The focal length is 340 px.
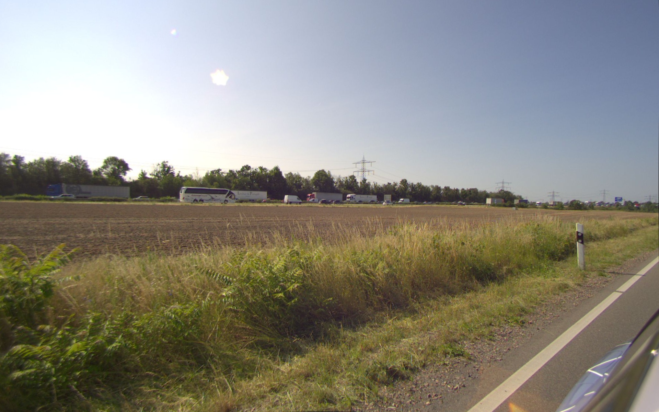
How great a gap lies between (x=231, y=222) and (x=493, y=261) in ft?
55.8

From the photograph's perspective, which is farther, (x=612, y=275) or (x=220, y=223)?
(x=220, y=223)

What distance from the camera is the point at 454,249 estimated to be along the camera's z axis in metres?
7.17

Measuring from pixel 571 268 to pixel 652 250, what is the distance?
6721 mm

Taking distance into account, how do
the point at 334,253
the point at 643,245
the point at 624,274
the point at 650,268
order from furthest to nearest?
the point at 643,245 → the point at 650,268 → the point at 624,274 → the point at 334,253

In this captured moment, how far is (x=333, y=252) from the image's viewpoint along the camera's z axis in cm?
690

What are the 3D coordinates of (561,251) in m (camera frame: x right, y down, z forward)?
(7.37, 1.49, 10.61)

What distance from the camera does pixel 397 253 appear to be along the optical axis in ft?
22.4

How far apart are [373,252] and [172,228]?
1278 centimetres

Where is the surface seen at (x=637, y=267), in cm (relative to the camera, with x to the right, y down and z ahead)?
(770, 154, 839)

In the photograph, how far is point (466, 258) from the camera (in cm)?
736

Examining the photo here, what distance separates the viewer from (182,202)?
72.0 meters

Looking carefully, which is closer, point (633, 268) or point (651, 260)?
point (633, 268)

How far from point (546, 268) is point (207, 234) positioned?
11.8 m

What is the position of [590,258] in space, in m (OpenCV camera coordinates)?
(7.85, 1.61, 10.09)

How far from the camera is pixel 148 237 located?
12.6 m

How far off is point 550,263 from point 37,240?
14.9 metres

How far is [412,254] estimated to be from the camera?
6729mm

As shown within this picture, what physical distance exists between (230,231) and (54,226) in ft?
25.9

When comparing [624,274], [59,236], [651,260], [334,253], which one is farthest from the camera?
[59,236]

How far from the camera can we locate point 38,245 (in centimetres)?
970

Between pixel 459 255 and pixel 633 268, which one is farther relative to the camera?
pixel 633 268

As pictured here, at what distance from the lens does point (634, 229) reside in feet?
67.8
